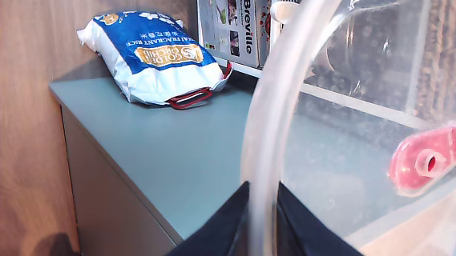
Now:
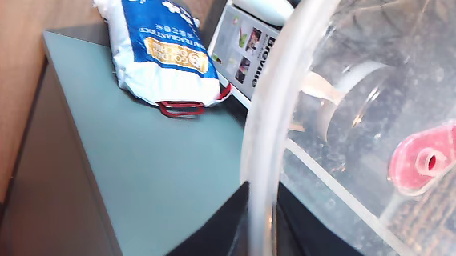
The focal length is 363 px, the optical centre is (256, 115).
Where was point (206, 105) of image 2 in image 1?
[213, 87]
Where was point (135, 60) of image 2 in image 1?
[133, 72]
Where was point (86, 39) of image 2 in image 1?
[89, 77]
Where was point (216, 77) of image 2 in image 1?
[214, 61]
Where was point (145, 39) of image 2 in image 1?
[135, 51]
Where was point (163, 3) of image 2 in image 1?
[140, 15]
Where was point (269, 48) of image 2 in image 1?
[248, 10]
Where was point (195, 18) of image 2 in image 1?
[177, 20]
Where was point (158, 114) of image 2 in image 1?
[171, 111]
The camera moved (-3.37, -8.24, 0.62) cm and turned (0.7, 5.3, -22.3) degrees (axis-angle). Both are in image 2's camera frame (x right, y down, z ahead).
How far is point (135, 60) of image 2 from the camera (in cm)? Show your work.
Match in image 1: (133, 72)
Lens distortion: small
Corrected for the turn = (133, 72) rotated by (-0.7, -5.3, 22.3) degrees = (121, 24)
Shift in y = 24 - 60 = -36 px
Pixels from centre = 24 - 115 = -91 px
Depth = (focal length * move down - pixels from centre * move ahead) / shift = (363 * (-8.24) - (-91) * 0.62) / (-36) = (-2991.12 - (-56.42)) / (-36) = -2934.7 / (-36) = 81.5 cm
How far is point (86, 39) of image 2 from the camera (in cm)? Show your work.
Match in image 1: (89, 77)
Lens distortion: small
Corrected for the turn = (89, 77) rotated by (-0.7, -5.3, 22.3) degrees = (76, 10)
Shift in y = 10 - 39 = -29 px
Pixels from centre = 10 - 115 = -105 px
Depth = (focal length * move down - pixels from centre * move ahead) / shift = (363 * (-8.24) - (-105) * 0.62) / (-29) = (-2991.12 - (-65.1)) / (-29) = -2926.02 / (-29) = 100.9 cm
